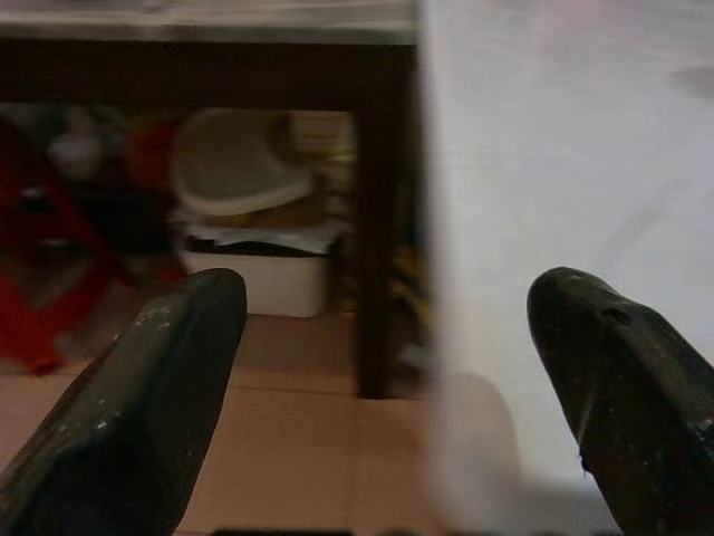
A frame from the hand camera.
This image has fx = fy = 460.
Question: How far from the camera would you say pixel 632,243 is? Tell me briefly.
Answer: Relative to the camera, pixel 632,243 sits at a depth of 17.6 centimeters.

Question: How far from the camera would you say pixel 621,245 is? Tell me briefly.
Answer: Relative to the camera, pixel 621,245 sits at a depth of 17.6 centimeters.

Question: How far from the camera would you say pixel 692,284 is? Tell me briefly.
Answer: Relative to the camera, pixel 692,284 sits at a depth of 15.9 centimeters.

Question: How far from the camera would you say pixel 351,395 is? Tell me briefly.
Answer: Relative to the camera, pixel 351,395 sits at a depth of 91.3 centimeters.

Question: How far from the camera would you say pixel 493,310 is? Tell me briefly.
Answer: Relative to the camera, pixel 493,310 sits at a depth of 15.3 centimeters.

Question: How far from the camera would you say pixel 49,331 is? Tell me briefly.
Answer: Relative to the camera, pixel 49,331 sits at a depth of 90.4 centimeters.

